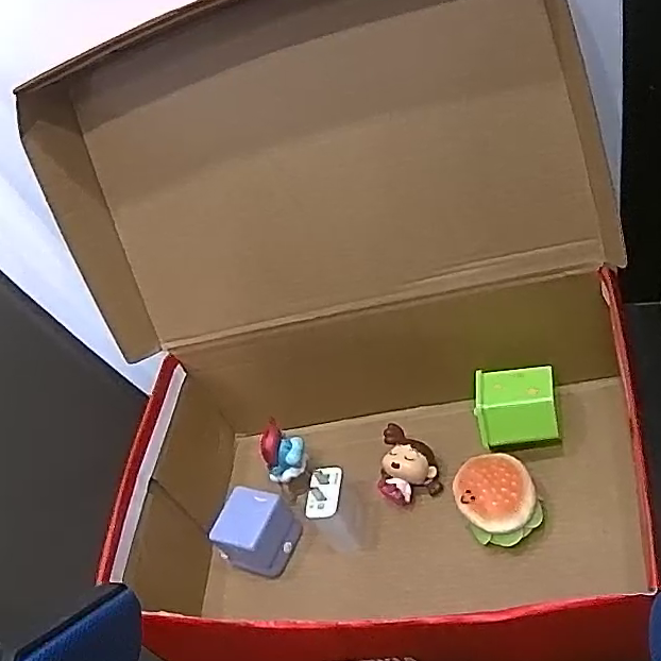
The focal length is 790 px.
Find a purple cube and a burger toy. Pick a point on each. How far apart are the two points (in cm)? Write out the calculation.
Purple cube: at (256, 530), depth ~ 49.0 cm
Burger toy: at (498, 494), depth ~ 46.7 cm
Offset across the image ~ 15.1 cm
Depth offset = 49.0 - 46.7 = 2.3 cm
Distance = sqrt(offset across the image**2 + depth offset**2) = sqrt(15.1**2 + 2.3**2) = 15.3 cm
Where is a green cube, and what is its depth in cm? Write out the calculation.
Location: (515, 405)
Edges: (473, 413), (558, 403)
Apparent size = sqrt((558 - 473)**2 + (413 - 403)**2) = 86 px
Actual size ~ 5.3 cm
Depth = focal length * actual size / apparent size = 790 * 5.3 / 86 = 48.7 cm
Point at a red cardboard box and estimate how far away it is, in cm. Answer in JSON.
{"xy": [390, 660], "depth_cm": 40.5}
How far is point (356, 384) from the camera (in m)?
0.542
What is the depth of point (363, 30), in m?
0.393
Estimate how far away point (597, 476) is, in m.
0.489
